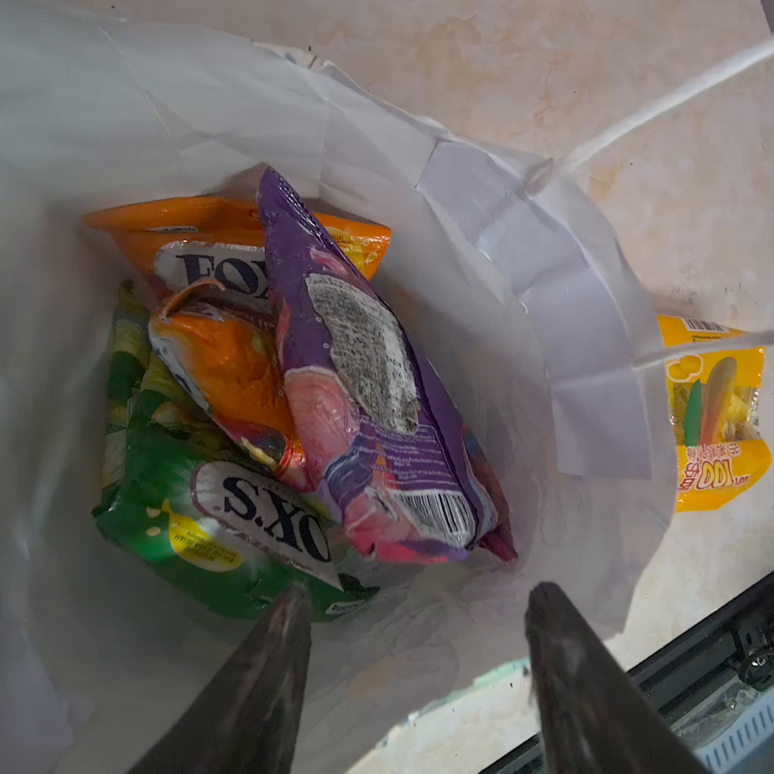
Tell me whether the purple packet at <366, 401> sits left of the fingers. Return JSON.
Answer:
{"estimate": true}
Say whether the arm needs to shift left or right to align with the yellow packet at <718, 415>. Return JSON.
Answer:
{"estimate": "right"}
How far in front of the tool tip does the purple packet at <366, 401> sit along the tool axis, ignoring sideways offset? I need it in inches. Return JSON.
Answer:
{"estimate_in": 2.4}
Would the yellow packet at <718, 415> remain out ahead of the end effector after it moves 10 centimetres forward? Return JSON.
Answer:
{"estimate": true}
